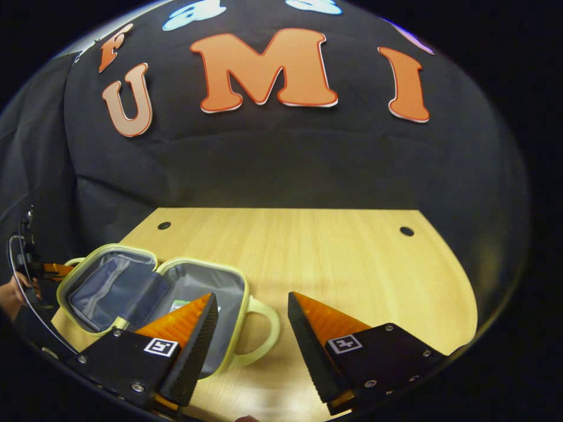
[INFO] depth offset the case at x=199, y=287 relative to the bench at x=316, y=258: -3.6 inches
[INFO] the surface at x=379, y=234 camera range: 20.1 inches
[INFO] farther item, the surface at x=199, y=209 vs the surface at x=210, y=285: the surface at x=199, y=209
